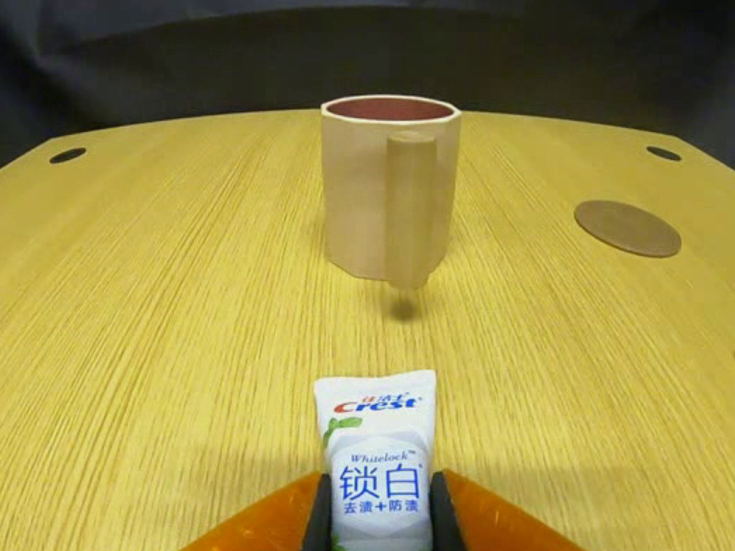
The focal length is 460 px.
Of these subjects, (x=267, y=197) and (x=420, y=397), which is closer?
(x=420, y=397)

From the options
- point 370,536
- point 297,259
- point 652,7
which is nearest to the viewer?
point 370,536

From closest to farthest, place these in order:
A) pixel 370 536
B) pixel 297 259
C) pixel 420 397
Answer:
1. pixel 370 536
2. pixel 420 397
3. pixel 297 259

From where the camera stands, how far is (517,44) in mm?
517

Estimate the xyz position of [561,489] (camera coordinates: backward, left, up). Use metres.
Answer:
(-0.138, -0.072, -0.090)

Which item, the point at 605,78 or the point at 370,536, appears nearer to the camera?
the point at 370,536

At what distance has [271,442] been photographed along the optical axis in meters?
0.16

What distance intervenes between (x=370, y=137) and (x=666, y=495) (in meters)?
0.22

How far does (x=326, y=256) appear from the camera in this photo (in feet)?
0.89

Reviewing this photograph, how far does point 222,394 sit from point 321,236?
0.14 meters

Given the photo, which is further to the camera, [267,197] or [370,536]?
[267,197]

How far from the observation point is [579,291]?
23.9cm

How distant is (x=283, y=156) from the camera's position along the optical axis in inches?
16.66

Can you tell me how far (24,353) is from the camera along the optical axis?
0.19 m

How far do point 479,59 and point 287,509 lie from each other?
616 millimetres

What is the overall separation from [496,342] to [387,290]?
0.07 metres

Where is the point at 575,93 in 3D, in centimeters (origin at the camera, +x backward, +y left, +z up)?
(-55.7, -29.8, 30.8)

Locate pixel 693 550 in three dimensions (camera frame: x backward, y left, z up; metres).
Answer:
(-0.104, -0.123, -0.116)

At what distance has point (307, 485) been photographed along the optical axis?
0.13 meters

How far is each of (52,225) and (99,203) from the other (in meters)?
0.05

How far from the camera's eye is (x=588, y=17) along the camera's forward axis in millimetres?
480

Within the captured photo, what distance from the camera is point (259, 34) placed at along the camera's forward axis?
515 mm

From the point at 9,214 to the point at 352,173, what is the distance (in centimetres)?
38.4
